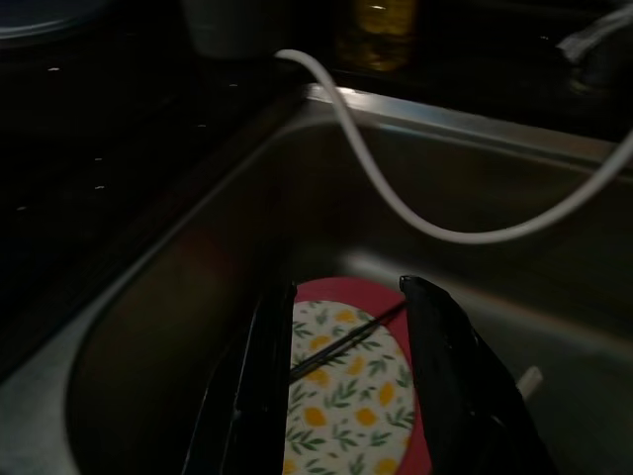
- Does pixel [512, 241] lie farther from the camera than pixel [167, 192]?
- Yes
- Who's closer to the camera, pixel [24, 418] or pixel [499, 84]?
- Going with pixel [24, 418].
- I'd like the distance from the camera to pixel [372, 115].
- 366 mm.
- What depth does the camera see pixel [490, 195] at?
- 353 mm or so.
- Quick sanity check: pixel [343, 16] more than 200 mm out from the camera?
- Yes
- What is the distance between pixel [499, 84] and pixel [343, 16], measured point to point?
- 158 mm or so.
